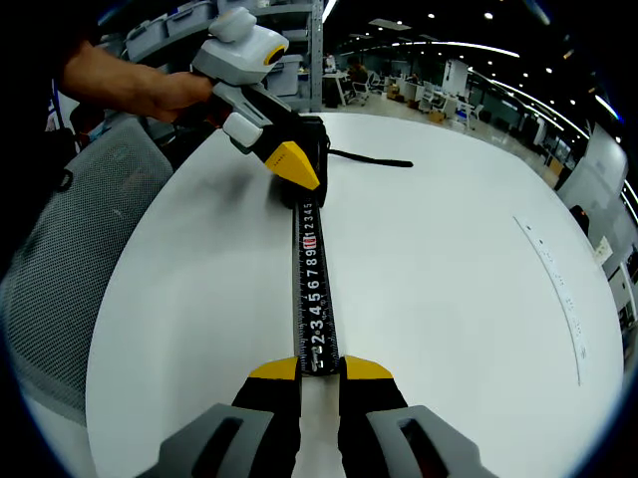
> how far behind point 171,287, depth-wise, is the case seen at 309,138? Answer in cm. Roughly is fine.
3 cm
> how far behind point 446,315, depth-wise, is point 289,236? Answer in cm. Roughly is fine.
5 cm
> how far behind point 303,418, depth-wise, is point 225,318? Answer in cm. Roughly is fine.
4 cm
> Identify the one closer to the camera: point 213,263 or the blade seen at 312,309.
the blade seen at 312,309
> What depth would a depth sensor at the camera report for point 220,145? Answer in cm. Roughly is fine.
36 cm
